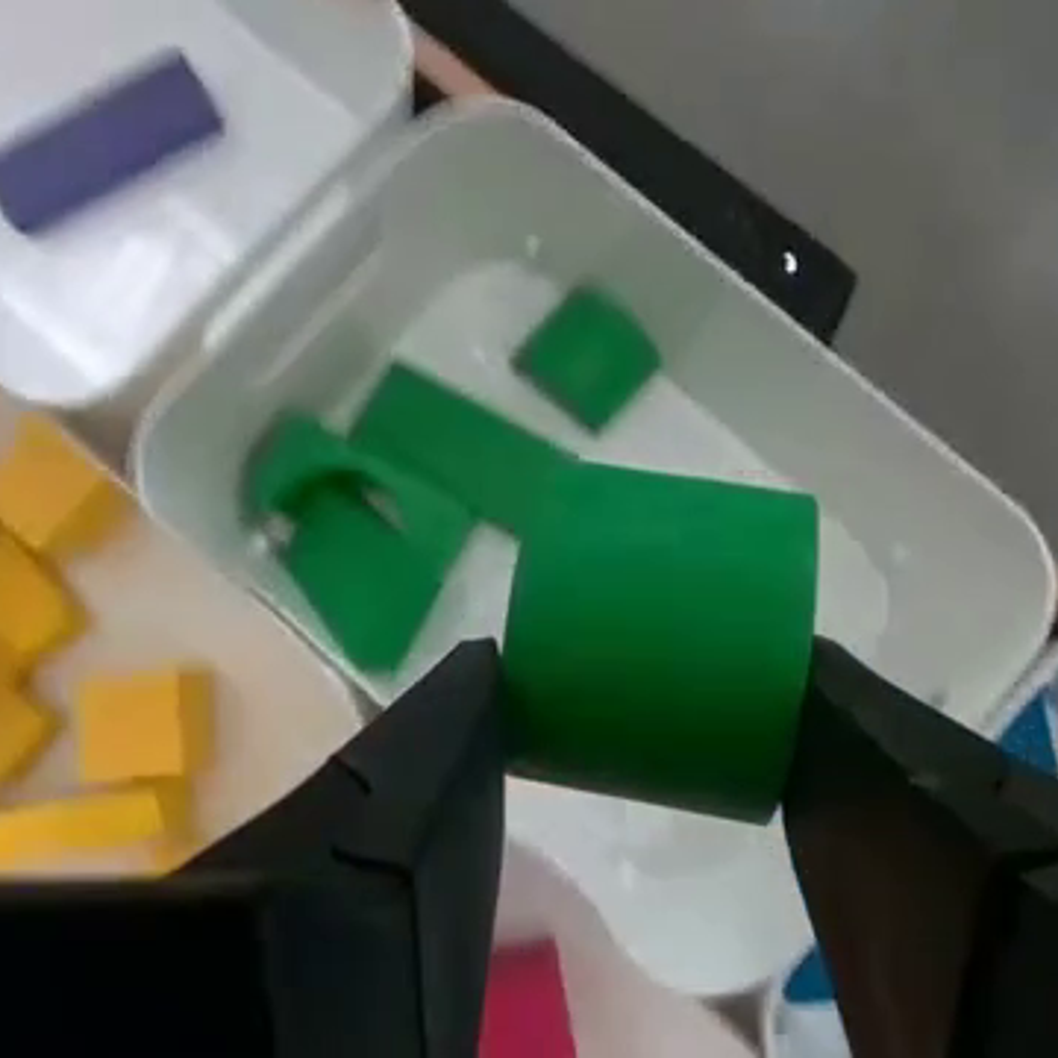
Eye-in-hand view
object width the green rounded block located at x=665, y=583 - 29 mm
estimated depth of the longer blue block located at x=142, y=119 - 307 mm
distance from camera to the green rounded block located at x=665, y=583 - 93 mm
